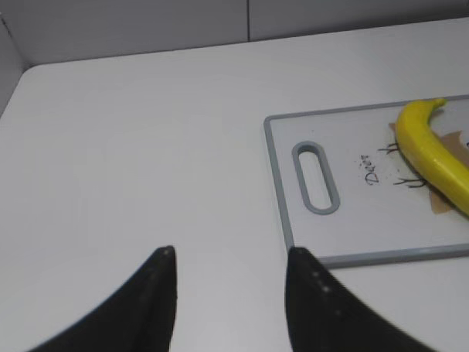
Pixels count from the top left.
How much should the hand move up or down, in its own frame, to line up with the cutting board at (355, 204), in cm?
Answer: 10.4 cm down
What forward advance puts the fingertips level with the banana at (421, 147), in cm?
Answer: 30.8 cm
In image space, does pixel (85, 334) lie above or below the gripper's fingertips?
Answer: below
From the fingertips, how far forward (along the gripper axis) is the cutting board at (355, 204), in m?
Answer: 0.278 m
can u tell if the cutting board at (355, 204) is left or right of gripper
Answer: right
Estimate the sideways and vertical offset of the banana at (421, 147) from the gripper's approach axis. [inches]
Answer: 8.5 in right and 1.9 in down
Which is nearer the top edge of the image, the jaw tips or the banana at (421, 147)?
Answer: the banana at (421, 147)
